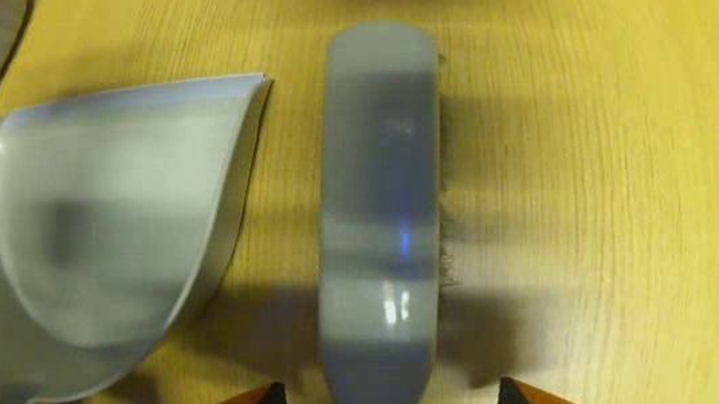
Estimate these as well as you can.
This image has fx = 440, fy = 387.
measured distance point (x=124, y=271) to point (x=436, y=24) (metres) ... 0.179
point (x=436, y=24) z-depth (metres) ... 0.175
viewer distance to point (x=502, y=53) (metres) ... 0.171
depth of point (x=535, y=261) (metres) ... 0.154
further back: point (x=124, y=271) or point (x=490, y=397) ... point (x=124, y=271)
